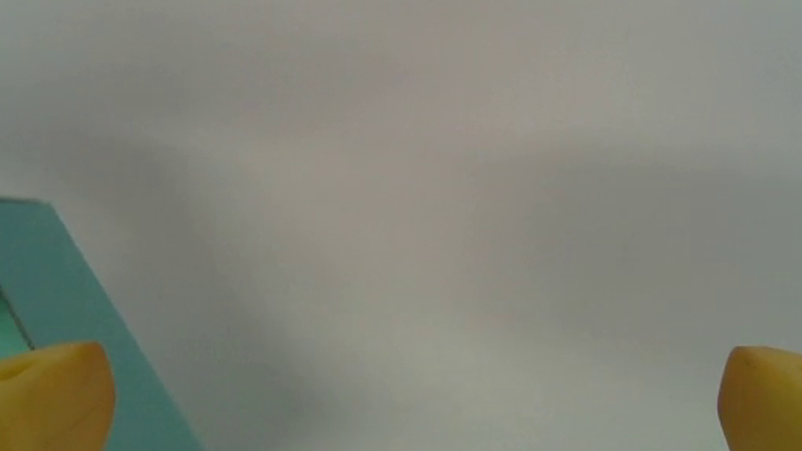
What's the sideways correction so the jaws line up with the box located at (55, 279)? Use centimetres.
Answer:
13.4 centimetres to the left, roughly.
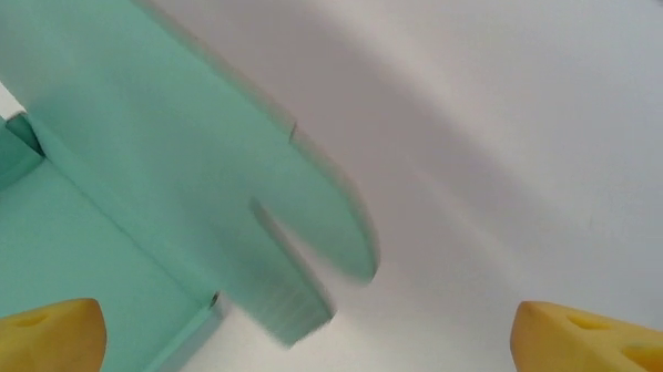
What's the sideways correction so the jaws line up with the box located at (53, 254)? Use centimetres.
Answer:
14.3 centimetres to the left, roughly.
